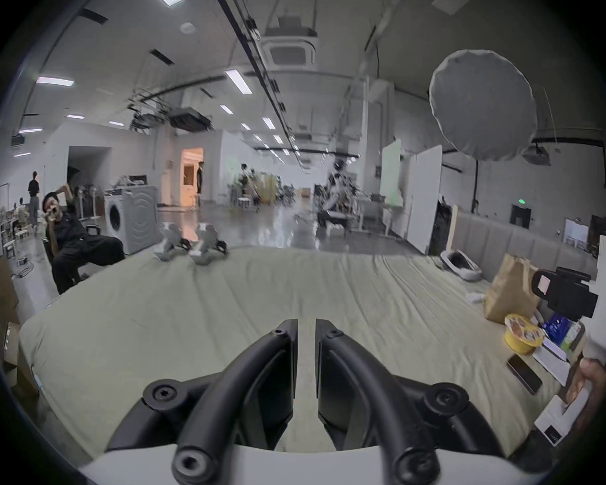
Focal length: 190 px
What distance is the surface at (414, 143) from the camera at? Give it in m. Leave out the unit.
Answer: 5.667
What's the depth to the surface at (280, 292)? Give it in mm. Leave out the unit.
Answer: 630
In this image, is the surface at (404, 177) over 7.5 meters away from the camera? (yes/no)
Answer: No
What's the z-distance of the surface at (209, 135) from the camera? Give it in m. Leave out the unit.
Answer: 5.903
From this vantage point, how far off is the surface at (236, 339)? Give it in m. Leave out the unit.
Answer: 0.395
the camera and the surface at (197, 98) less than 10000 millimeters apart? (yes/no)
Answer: Yes
